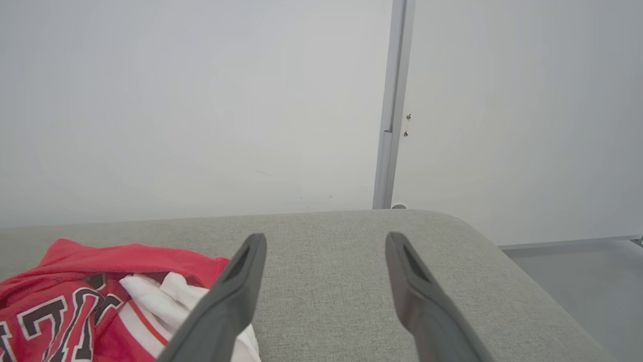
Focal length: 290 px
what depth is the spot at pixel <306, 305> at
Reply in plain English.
Seen from the camera, the spot at pixel <306, 305> lies at a depth of 0.301 m.
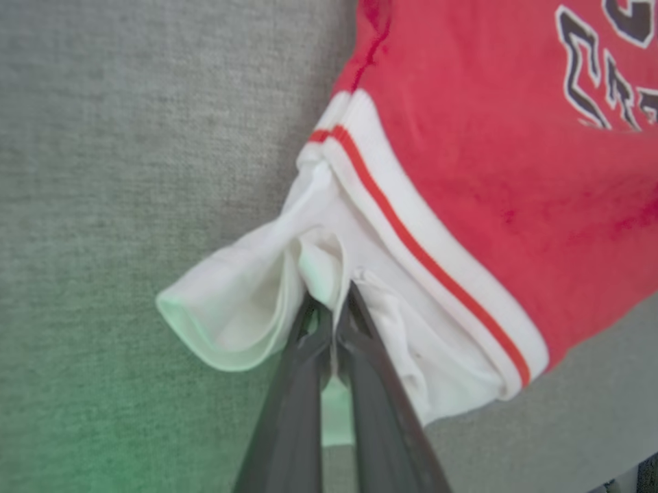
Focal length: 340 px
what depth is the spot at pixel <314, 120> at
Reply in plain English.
Seen from the camera, the spot at pixel <314, 120> lies at a depth of 0.089 m.
